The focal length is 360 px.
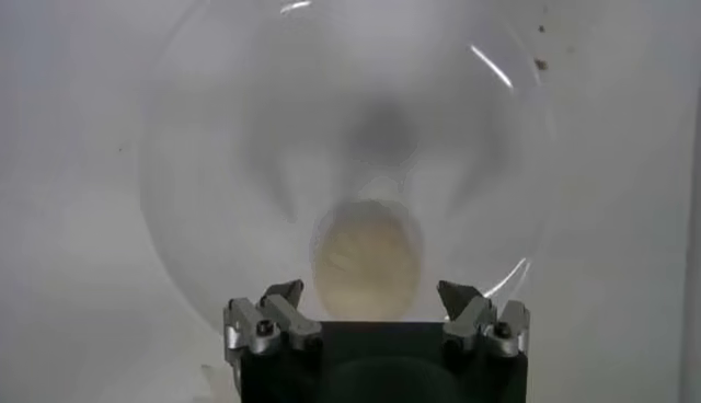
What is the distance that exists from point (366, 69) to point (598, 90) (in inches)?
7.82

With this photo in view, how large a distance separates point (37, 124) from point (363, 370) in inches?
11.79

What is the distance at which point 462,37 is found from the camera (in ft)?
0.878

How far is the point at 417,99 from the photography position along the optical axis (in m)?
0.282

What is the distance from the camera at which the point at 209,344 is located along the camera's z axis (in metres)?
0.281

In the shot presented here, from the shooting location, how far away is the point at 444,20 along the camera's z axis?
0.266 meters

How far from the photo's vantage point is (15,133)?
0.264 m

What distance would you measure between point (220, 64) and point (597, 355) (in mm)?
396

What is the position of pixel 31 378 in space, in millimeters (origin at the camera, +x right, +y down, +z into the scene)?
(-247, 134, 272)

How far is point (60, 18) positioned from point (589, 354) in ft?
1.655

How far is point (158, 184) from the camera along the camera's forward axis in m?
0.271

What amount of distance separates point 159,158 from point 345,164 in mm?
141

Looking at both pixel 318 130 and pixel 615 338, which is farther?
pixel 615 338

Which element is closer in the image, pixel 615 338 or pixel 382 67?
pixel 382 67

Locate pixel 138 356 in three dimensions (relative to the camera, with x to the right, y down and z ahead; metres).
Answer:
(-0.169, 0.120, 0.278)

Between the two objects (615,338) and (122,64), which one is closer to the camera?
(122,64)

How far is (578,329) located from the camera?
309 mm

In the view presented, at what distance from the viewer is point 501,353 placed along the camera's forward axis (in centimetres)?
14.5

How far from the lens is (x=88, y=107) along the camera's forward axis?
0.268 m

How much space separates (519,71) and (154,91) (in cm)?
28.0

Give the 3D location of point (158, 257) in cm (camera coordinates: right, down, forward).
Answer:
(-15.2, 4.2, 27.6)
